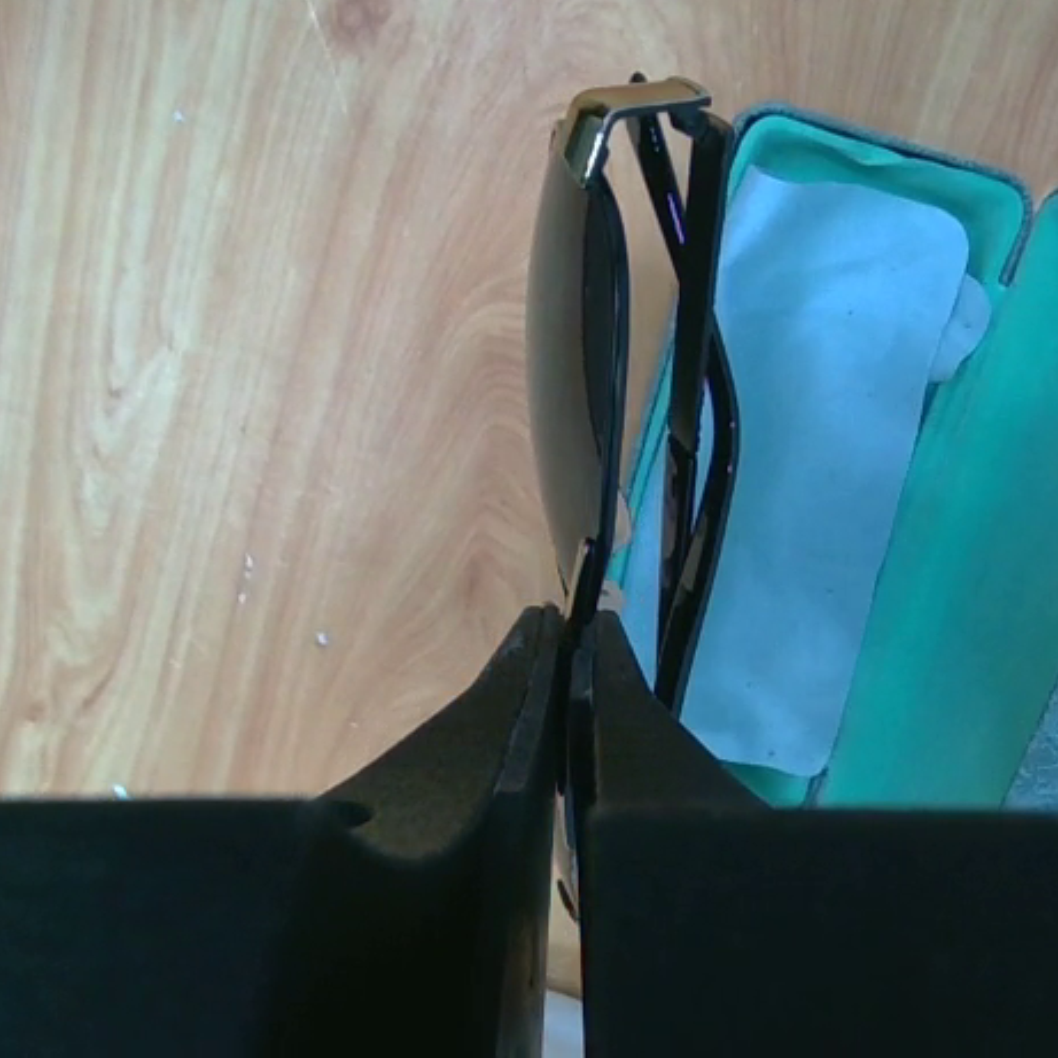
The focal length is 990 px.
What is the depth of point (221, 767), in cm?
25.4
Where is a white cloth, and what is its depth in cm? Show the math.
Location: (841, 271)
Edges: (780, 770), (868, 189)
Span in pixels = sqrt((868 - 780)**2 + (770 - 189)**2) = 588 px
True span ~ 13.8 cm
Depth = focal length * true span / span in pixels = 990 * 13.8 / 588 = 23.2 cm
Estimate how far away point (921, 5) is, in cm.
20.8
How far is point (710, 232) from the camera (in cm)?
12.8
